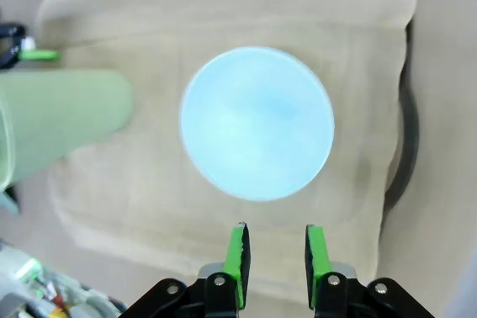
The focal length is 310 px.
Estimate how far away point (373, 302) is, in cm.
9.5
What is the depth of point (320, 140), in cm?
21.2
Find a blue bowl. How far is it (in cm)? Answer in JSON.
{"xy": [257, 121], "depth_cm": 21.8}
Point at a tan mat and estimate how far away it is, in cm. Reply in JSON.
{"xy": [371, 28], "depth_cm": 22.0}
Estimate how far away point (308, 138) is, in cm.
21.4
